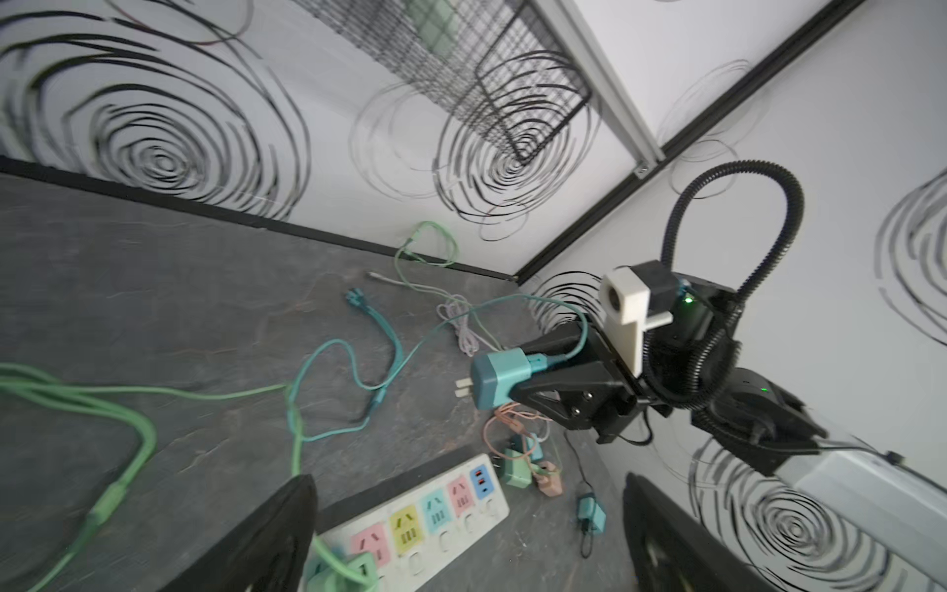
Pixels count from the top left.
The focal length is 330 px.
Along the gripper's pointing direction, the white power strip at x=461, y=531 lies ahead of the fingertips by 17 cm.
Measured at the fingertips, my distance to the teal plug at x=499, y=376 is 17 cm.
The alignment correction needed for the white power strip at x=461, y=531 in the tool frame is 1 cm to the left and 30 cm down.
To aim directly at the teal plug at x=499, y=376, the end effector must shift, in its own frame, down.
